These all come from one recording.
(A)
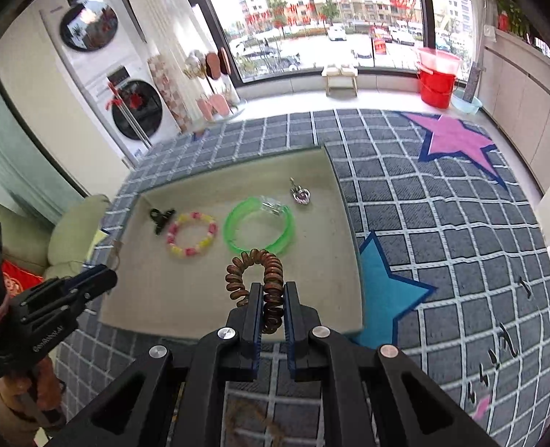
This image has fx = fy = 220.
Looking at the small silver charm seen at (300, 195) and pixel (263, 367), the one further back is the small silver charm seen at (300, 195).
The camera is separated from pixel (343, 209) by 8.0 inches.
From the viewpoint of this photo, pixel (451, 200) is 8.0 inches away.
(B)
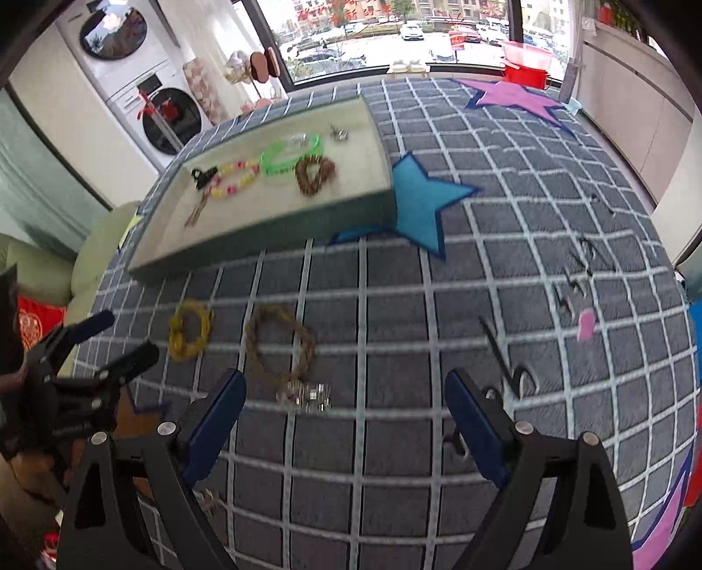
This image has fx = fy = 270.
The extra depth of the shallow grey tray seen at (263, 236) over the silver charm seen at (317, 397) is 1.9 inches.
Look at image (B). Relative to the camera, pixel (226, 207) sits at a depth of 10.4 inches.
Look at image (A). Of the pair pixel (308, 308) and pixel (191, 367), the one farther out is pixel (308, 308).
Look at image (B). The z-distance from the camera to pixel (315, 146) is 10.0 inches.
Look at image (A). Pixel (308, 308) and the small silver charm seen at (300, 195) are 6.8 inches apart.
